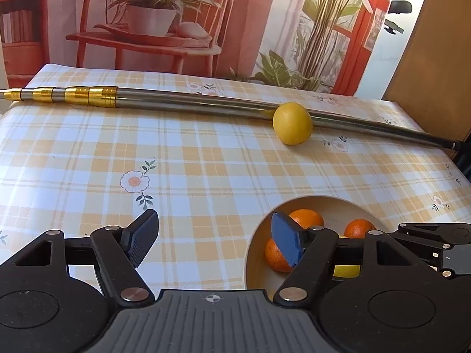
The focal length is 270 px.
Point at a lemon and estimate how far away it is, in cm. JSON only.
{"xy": [291, 120], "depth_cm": 35.2}
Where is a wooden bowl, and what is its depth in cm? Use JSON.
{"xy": [337, 212], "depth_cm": 27.1}
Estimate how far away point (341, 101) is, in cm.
57.0
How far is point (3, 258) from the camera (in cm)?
17.0
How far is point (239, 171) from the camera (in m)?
0.320
